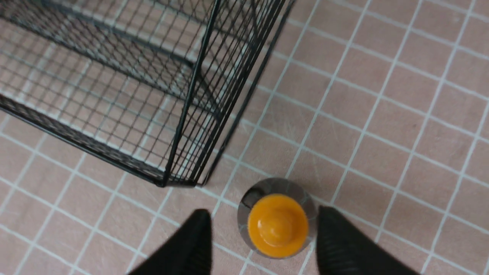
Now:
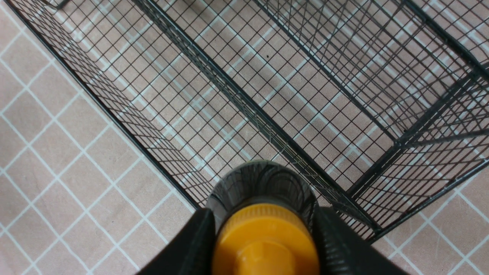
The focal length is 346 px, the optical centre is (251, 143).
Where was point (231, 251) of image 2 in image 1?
moved
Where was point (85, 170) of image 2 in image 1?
out of view
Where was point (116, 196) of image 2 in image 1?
[20, 197]
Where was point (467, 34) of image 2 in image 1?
out of view
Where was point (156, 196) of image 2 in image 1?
[60, 182]
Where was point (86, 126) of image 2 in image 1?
out of view
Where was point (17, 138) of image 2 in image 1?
out of view
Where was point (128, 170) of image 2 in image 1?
[25, 167]
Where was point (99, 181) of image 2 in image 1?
[0, 188]
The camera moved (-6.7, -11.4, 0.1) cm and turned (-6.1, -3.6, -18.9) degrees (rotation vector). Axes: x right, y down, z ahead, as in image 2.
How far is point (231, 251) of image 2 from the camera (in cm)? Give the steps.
In image 1: it moved, so can't triangulate
Estimated depth: about 9.1 cm
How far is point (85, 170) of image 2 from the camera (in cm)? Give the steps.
In image 1: out of view, so can't triangulate
Estimated depth: about 37.0 cm
